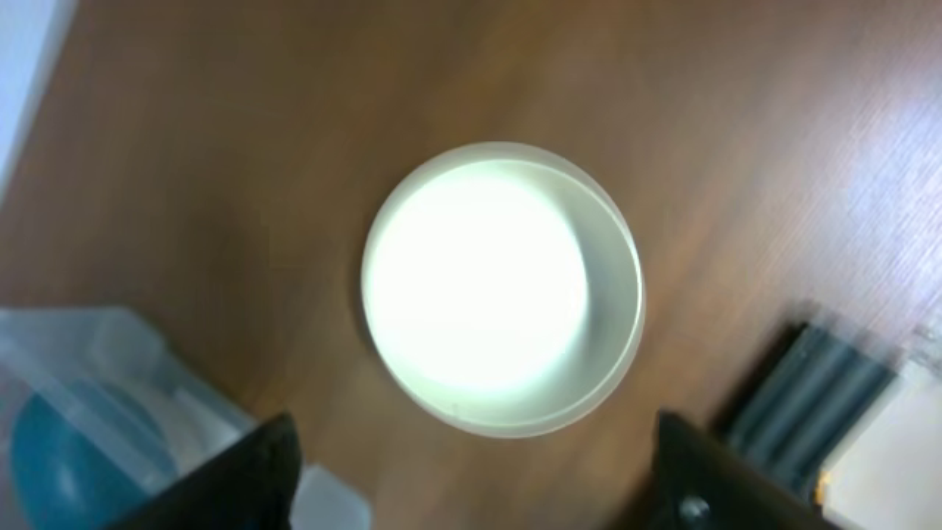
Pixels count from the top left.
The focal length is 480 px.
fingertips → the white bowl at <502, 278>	11 inches
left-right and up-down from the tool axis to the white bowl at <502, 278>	1 inch to the right, 4 inches down
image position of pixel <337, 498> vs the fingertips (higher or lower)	lower
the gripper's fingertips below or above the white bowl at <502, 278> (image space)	below
